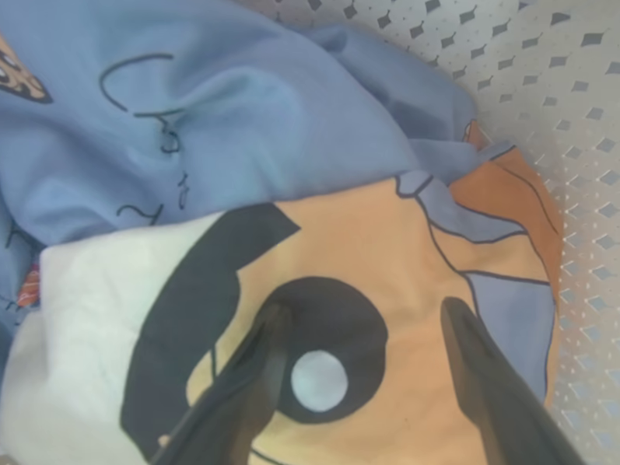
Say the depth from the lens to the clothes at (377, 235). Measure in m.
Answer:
0.095
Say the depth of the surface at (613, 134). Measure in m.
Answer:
0.111
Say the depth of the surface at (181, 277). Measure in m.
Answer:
0.095
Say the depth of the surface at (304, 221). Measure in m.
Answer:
0.092
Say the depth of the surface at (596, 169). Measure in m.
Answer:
0.121
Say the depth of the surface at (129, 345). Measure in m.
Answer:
0.100
